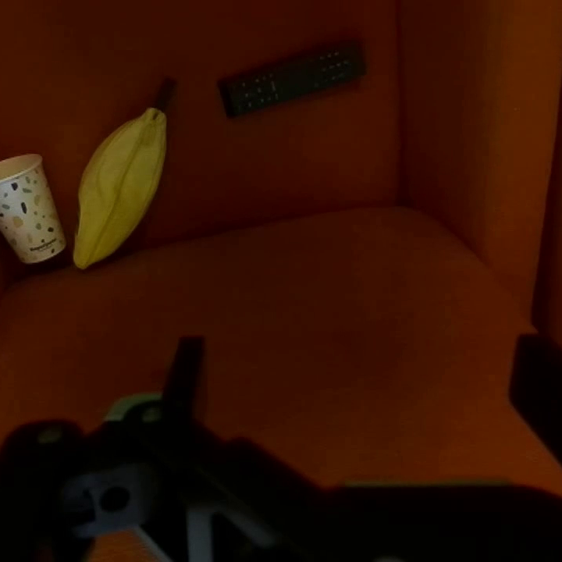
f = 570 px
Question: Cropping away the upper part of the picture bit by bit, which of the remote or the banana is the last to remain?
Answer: The banana.

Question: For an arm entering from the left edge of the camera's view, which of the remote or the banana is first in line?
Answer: The banana.

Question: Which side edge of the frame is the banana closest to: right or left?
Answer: Left.

